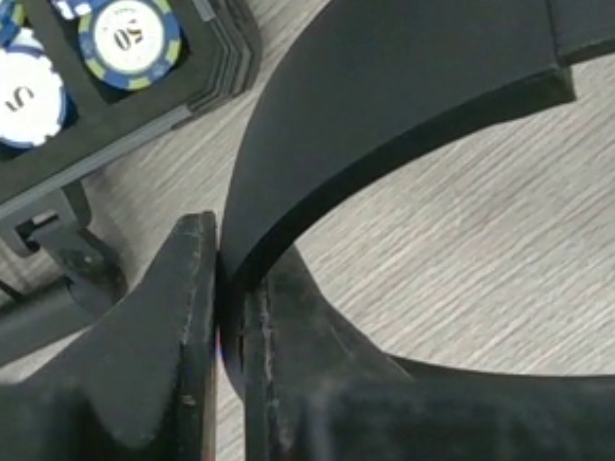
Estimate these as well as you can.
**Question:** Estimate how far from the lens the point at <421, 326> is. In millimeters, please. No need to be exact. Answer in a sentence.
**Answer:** In this image, the depth of the point at <421, 326> is roughly 385mm.

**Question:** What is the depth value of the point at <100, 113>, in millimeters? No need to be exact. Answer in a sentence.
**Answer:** The distance from the camera to the point at <100, 113> is 337mm.

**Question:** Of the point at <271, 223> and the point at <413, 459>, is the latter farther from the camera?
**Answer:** No

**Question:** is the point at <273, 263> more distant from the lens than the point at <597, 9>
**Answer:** Yes

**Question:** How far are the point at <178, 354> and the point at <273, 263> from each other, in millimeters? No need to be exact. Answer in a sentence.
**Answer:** distance from the point at <178, 354> to the point at <273, 263> is roughly 22mm

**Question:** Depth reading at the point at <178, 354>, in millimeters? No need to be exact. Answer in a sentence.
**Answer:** The picture puts the point at <178, 354> at a depth of 87mm.

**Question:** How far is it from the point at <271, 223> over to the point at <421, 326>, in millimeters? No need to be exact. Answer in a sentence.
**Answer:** The point at <421, 326> lies at a distance from the point at <271, 223> of about 291mm.

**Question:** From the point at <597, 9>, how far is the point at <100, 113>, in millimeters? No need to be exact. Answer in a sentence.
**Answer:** Taking depth into account, the point at <597, 9> and the point at <100, 113> are 280mm apart.

